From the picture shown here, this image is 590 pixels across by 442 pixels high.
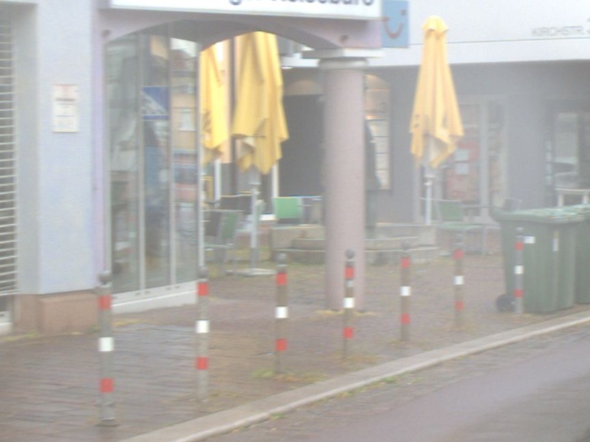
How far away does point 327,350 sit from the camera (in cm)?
1921

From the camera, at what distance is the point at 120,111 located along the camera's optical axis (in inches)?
844

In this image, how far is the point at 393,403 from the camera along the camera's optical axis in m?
15.9

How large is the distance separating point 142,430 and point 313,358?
4.93 meters

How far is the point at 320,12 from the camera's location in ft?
75.3

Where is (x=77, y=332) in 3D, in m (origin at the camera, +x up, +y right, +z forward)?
(-0.96, -1.88, 20.50)

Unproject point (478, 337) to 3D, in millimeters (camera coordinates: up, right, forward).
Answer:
(-1039, 1649, 21423)

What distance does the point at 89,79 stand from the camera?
812 inches

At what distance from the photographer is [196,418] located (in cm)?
1417

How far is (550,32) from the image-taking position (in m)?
43.2

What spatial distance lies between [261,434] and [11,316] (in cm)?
654

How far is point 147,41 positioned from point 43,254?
388 cm

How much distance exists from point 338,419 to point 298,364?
8.21 feet

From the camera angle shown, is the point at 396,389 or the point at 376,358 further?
the point at 376,358

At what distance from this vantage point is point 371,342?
19.0 m

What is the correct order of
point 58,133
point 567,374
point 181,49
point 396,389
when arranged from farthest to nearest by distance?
point 181,49, point 58,133, point 567,374, point 396,389

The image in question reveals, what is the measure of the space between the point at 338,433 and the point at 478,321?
8.38 m

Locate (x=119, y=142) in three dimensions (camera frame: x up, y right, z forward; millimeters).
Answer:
(705, -1582, 21435)

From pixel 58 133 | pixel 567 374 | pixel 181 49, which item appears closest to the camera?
pixel 567 374

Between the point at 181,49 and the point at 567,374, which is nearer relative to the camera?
the point at 567,374

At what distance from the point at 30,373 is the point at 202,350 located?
2.36 m

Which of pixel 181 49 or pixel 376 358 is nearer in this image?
pixel 376 358

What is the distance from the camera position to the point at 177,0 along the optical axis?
21686 mm
